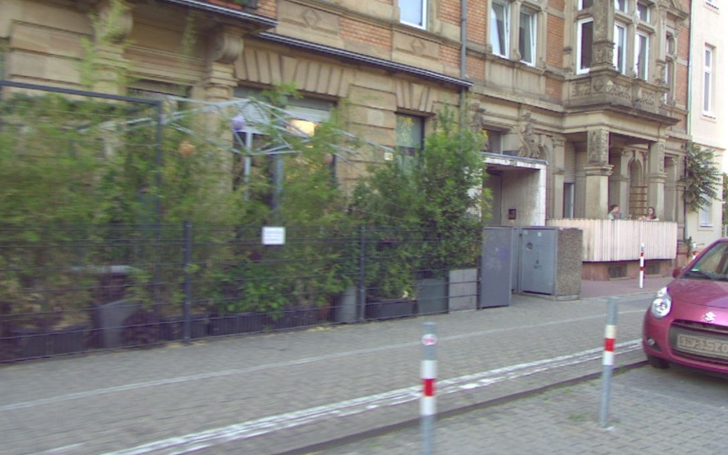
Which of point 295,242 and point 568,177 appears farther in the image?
point 568,177

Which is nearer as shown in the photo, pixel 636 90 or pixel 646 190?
pixel 636 90

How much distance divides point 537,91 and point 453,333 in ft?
34.1

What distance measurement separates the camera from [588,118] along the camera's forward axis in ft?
55.7

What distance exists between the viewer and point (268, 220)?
900cm

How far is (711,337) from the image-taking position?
6365 millimetres

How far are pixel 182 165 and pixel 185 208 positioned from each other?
44 centimetres

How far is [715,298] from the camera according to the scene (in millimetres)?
6511

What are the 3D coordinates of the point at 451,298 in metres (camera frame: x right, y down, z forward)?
(1.31, 1.03, 9.98)

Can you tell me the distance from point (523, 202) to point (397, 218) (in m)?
7.96

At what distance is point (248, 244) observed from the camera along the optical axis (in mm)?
8230

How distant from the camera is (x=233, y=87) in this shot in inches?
434

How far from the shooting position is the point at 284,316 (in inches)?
318

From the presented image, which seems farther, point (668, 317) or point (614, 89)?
point (614, 89)

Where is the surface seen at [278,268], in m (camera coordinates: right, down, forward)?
(-1.04, 0.47, 7.97)

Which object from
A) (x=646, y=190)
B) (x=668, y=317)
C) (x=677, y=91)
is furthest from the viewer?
(x=677, y=91)

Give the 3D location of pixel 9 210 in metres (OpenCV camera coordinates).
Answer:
(-3.27, -0.15, 6.00)

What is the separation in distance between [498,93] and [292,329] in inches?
371

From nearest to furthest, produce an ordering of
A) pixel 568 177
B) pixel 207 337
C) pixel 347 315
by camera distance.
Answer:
pixel 207 337 → pixel 347 315 → pixel 568 177

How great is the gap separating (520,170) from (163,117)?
10.6 meters

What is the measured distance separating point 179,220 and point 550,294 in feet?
24.1

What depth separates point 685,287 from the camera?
271 inches

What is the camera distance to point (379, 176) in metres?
9.42
